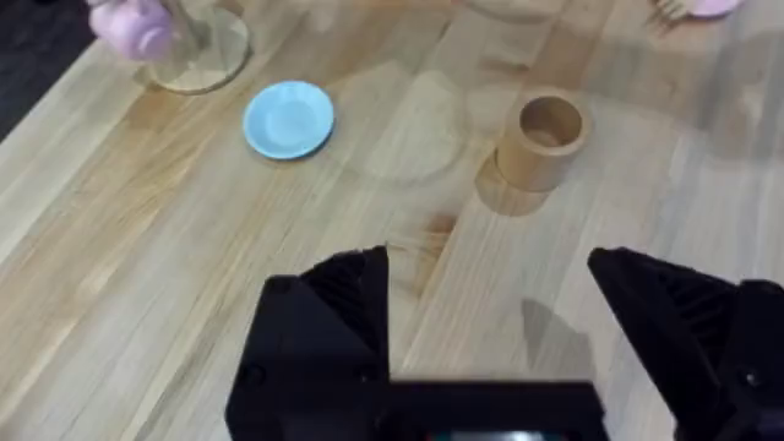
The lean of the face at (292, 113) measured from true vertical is 87°.
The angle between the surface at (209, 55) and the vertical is 87°.
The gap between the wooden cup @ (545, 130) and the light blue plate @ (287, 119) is 13.9 cm.
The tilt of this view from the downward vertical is 22°.
